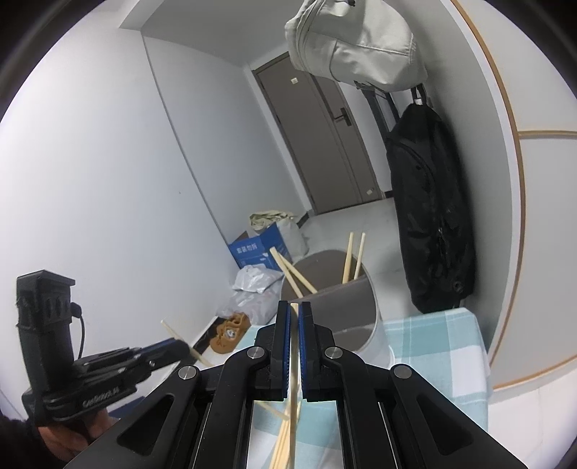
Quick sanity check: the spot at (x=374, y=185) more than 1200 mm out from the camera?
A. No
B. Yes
B. Yes

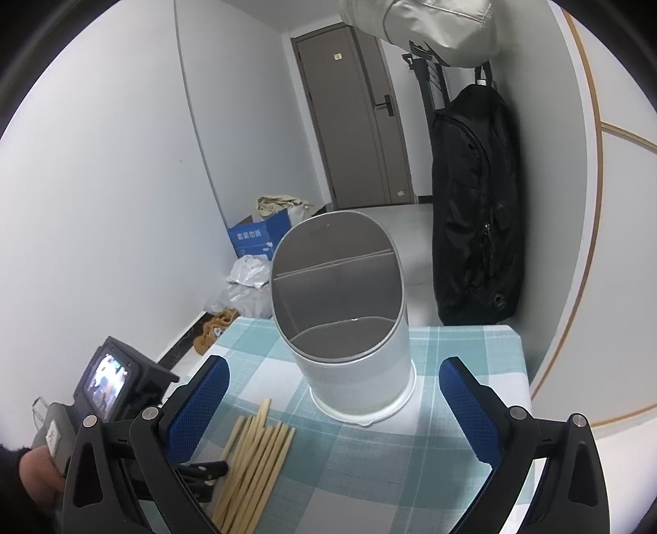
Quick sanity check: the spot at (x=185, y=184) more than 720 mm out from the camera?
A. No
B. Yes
B. Yes

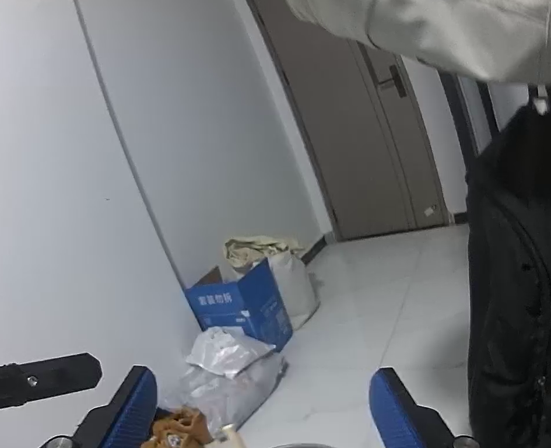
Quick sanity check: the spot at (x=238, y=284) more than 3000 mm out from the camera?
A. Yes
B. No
B. No

